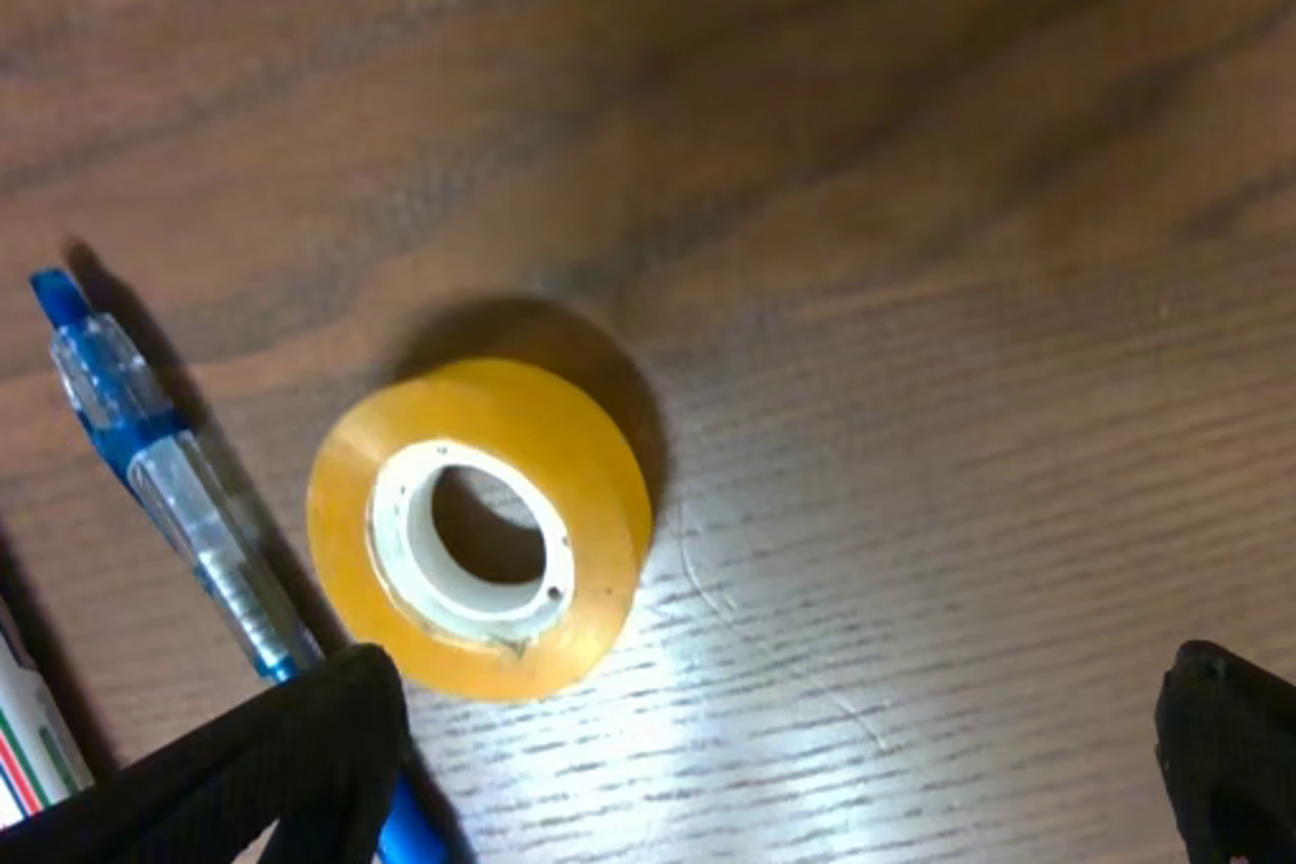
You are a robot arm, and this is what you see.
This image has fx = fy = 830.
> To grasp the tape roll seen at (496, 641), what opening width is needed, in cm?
Somewhere near 5.5 centimetres.
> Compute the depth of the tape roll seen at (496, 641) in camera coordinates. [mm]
Approximately 138 millimetres.
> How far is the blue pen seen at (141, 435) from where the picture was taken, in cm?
13.9 centimetres or so.
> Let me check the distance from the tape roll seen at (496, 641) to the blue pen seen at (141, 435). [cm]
Estimated: 7.1 centimetres.
